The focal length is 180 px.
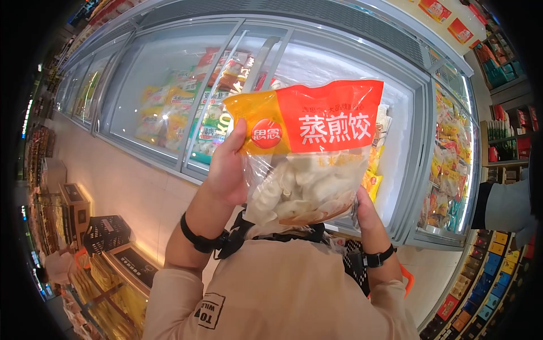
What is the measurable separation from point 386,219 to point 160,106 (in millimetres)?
1224

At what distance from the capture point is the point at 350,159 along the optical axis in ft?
0.742

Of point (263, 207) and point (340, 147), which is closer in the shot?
point (340, 147)

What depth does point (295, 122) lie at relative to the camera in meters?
0.223

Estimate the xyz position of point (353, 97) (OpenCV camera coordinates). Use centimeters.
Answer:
(10.4, -10.8, 21.0)

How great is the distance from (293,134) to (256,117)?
0.198ft

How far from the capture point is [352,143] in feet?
0.726

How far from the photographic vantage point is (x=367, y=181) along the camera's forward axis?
0.736 meters

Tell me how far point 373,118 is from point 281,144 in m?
0.143

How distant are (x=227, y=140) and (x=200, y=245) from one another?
0.615 ft

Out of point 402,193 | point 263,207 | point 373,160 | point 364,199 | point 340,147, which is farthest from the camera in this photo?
point 373,160

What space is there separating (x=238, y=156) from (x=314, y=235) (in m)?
0.269

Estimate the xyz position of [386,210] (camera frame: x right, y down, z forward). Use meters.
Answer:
(0.436, 0.144, 0.600)

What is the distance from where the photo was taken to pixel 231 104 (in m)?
0.247

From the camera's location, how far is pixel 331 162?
0.222 meters

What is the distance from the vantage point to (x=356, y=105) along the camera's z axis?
0.699 ft

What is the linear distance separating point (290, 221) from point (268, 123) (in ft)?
0.493

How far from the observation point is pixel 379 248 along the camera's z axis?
1.041 feet

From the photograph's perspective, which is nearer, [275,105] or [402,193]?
[275,105]

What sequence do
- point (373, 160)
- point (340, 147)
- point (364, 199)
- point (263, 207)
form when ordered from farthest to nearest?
point (373, 160)
point (364, 199)
point (263, 207)
point (340, 147)

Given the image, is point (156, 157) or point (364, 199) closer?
point (364, 199)

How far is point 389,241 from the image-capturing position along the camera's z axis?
1.056ft

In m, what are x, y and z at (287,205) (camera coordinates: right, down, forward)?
(0.014, 0.044, 0.252)
